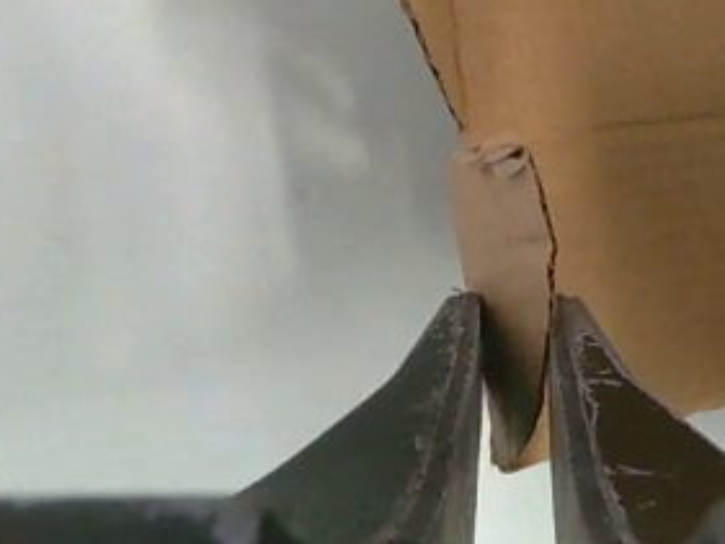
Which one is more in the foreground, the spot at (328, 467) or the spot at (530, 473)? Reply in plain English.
Pretty sure it's the spot at (328, 467).

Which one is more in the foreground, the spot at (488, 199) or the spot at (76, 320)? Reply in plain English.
Pretty sure it's the spot at (488, 199).

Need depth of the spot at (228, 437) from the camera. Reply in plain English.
I'd say 18 cm.

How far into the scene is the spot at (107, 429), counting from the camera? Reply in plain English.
About 18 cm.

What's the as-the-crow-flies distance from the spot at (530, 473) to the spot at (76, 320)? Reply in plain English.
The distance is about 8 cm.

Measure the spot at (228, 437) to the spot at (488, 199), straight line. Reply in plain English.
Looks like 7 cm.

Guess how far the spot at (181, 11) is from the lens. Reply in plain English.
Roughly 18 cm from the viewpoint.

